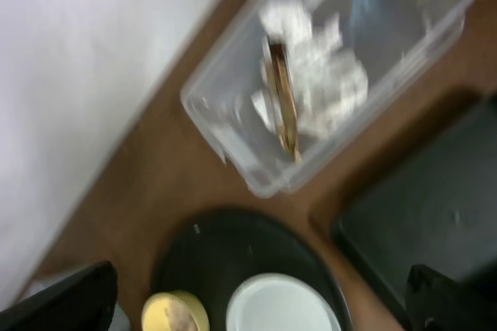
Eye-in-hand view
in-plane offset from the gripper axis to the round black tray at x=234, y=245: 4.3 centimeters to the left, 25.5 centimeters down
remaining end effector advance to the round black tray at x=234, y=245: 32.9 centimeters
